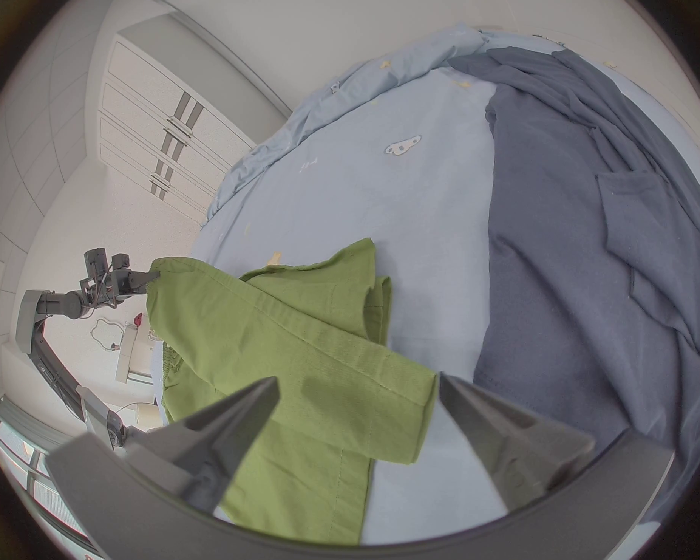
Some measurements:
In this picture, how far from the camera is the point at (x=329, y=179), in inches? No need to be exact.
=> Maybe 11 in.
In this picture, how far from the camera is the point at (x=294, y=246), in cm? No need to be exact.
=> Estimated at 25 cm.
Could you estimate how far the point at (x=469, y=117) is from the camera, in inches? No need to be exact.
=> The depth is 7 in.
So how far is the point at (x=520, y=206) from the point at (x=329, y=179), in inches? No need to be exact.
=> Just about 10 in.
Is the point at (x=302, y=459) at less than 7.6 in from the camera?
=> yes
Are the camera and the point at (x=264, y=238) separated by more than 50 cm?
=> no
